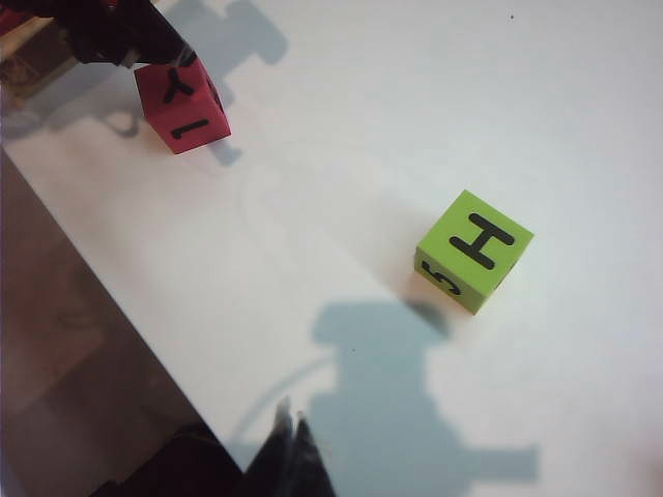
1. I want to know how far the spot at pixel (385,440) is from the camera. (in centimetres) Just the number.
30.1
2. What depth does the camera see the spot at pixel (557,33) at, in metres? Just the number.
0.397
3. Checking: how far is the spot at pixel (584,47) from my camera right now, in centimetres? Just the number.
38.9
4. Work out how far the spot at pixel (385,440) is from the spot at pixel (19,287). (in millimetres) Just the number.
1248
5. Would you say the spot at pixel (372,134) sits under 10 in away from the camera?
no
